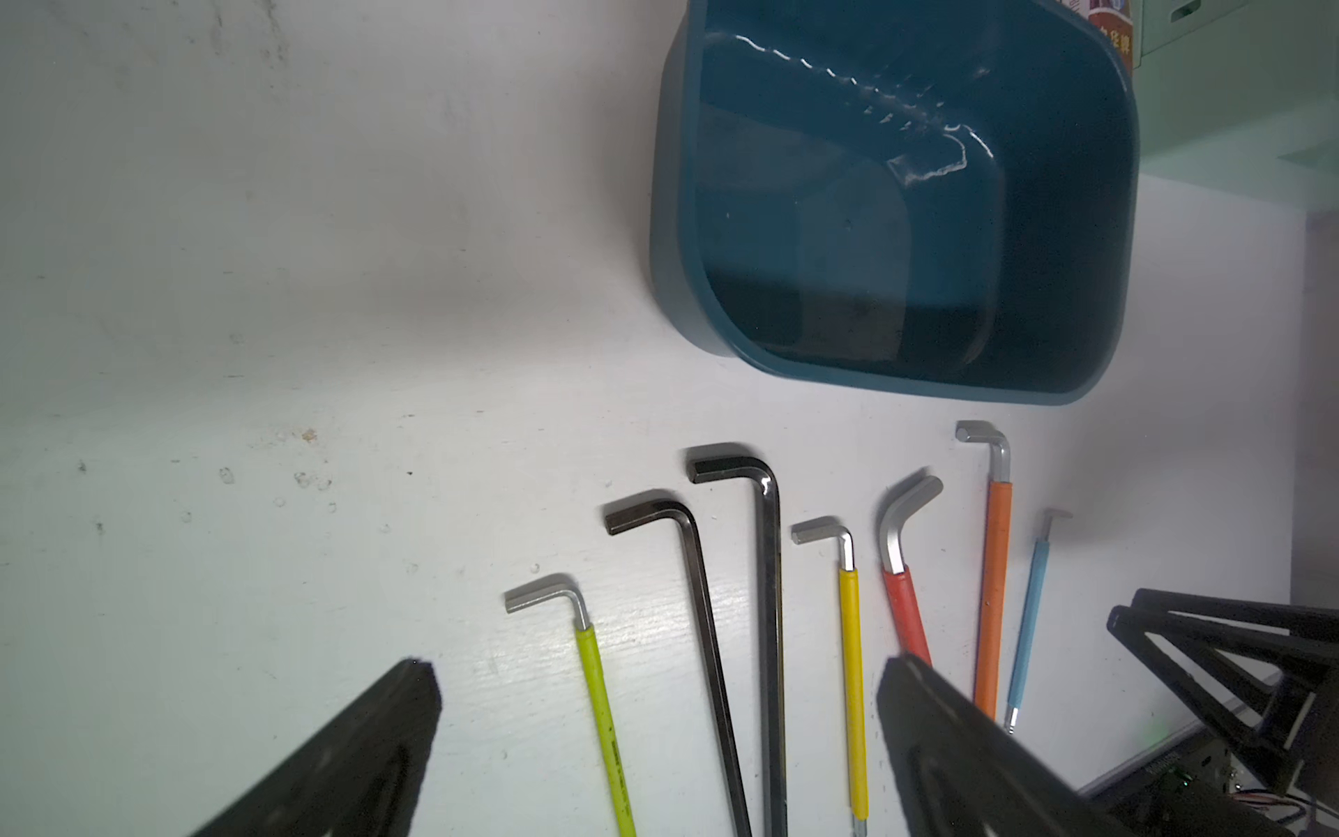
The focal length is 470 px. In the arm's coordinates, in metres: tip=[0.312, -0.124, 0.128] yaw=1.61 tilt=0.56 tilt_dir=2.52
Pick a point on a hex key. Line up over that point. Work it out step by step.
Hex key: pixel (653, 510)
Going straight down, the gripper lands at: (564, 525)
Offset right in the image ≈ 0.039 m
Offset up in the image ≈ 0.004 m
Image right, in the arm's axes = (cos(yaw), sin(yaw)) = (cos(1.61), sin(1.61)) = (-0.039, 0.999)
Image up, in the arm's axes = (-sin(yaw), cos(yaw)) = (-0.999, -0.039)
Move = offset right × image right + offset up × image up = 0.039 × (-0.039, 0.999) + 0.004 × (-0.999, -0.039) = (-0.006, 0.039) m
Target = tip + move = (0.312, -0.124) + (-0.006, 0.039) = (0.306, -0.085) m
Distance to move = √((-0.006)² + 0.039²) = 0.039 m
Lined up before the move (within 0.02 m)? 0.039 ≥ 0.02, so no
